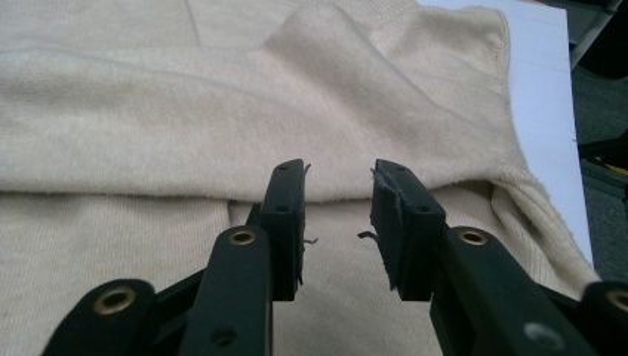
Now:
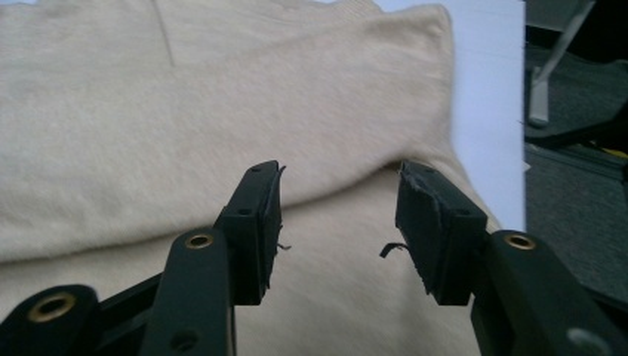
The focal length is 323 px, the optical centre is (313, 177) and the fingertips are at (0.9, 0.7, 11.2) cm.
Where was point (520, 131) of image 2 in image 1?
[576, 150]
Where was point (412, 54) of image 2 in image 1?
[469, 62]
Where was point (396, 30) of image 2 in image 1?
[453, 31]
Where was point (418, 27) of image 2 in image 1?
[477, 32]
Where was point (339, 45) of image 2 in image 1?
[389, 41]
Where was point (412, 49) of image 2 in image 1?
[467, 56]
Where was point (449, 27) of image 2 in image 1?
[508, 37]
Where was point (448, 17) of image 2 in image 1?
[507, 25]
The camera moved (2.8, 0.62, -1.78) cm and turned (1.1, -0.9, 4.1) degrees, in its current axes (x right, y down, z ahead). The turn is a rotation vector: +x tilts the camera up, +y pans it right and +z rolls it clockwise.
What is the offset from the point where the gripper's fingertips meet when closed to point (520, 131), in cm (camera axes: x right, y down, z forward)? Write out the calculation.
In image 1: (576, 150)
Lens distortion: small
Corrected for the turn = (576, 150) rotated by (-1.1, 0.9, -4.1) degrees = (582, 137)
Disparity in x = 582 - 520 = 62 px
Pixels from centre = 582 - 313 = 269 px
Depth = (focal length × move right - pixels from centre × move ahead) / disparity = (323 × 2.8 - 269 × (-1.78)) / 62 = (904.4 - (-478.82)) / 62 = 1383.22 / 62 = 22.3 cm
Right of the camera = (x - centre x) × depth / focal length = (520 - 313) × 22.3 / 323 = 14.3 cm
Down from the camera = (y - centre y) × depth / focal length = (131 - 177) × 22.3 / 323 = -3.2 cm
Offset = (right, down, depth) - fingertips = (14.3, -3.2, 22.3) - (0.9, 0.7, 11.2) = (13.4, -3.9, 11.1) cm
Would the fingertips close on that exact spot? no
